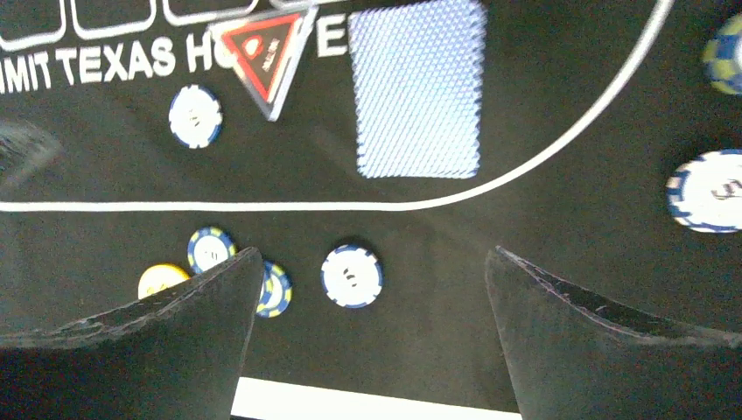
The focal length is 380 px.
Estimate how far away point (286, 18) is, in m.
0.223
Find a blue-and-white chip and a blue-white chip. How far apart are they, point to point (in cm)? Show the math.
Blue-and-white chip: at (704, 184), depth ≈ 18.3 cm
Blue-white chip: at (351, 267), depth ≈ 24.0 cm
Difference across the image ≈ 18.4 cm
Depth difference = 24.0 − 18.3 = 5.7 cm
Distance = √(difference across the image² + depth difference²) = √(18.4² + 5.7²) = 19.3 cm
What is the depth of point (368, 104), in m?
0.209
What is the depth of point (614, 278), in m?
0.209
